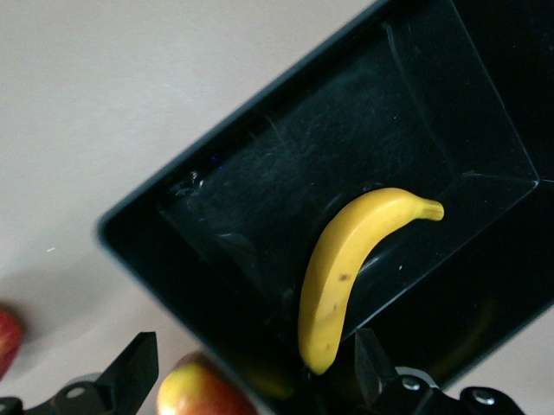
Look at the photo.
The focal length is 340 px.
- How do I get my jaws over to the apple at (195, 389)? Need all three directions. (in mm) Return JSON. Positive means right and down and forward.
- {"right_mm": -60, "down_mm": 95, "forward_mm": 104}
- To get my fingers lined up with the banana at (382, 211), which way and how far do I move sideways, in mm? Return JSON. Positive means right.
- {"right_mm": 93}
- In the wrist camera, up or down from the end effector centerline, how far is the banana at (382, 211), in mm? Return JSON. Use signs: + is down.
- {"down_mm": -52}
